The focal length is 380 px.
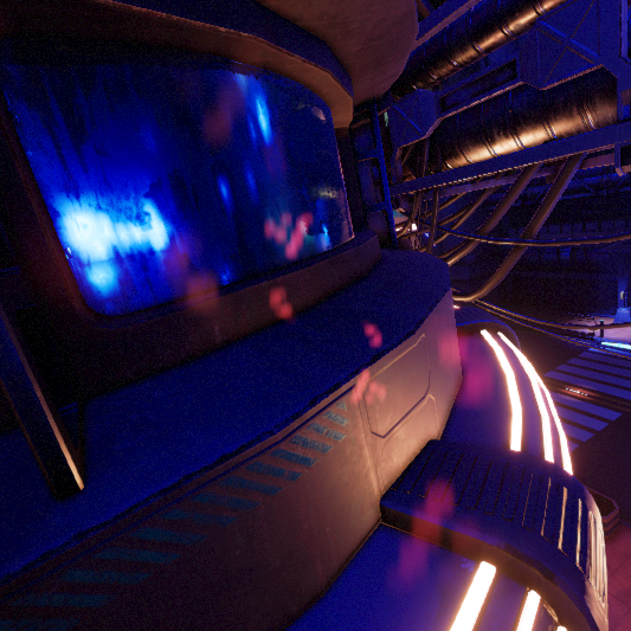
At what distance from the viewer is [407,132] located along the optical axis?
6636mm

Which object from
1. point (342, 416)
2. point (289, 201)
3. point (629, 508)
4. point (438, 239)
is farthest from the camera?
point (629, 508)

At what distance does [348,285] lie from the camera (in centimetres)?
231

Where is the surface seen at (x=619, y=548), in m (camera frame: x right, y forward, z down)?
(8.70, 10.29, 6.67)

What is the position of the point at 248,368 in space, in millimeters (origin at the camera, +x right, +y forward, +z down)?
(-252, 1445, 202)

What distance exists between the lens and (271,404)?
1247 millimetres

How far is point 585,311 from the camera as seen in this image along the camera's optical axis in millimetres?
27052

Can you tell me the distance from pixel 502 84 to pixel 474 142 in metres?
1.15

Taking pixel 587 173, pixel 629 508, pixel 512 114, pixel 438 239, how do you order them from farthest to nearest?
1. pixel 587 173
2. pixel 629 508
3. pixel 438 239
4. pixel 512 114

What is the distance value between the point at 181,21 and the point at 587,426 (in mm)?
19681

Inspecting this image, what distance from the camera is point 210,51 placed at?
1742 millimetres

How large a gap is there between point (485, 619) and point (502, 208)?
20.8ft

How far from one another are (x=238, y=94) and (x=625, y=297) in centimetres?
2986

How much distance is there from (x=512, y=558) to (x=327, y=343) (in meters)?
0.99

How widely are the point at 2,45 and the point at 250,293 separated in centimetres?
117

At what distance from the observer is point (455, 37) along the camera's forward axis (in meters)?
5.72

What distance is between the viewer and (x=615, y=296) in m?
25.2

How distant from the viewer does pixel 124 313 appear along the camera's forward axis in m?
1.62

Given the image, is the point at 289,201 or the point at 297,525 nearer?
the point at 297,525

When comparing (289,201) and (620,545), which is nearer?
(289,201)

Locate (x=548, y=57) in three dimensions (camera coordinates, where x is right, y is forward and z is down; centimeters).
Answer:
(271, 431, -299)

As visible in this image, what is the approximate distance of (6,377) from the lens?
2.92ft

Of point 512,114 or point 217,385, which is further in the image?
point 512,114
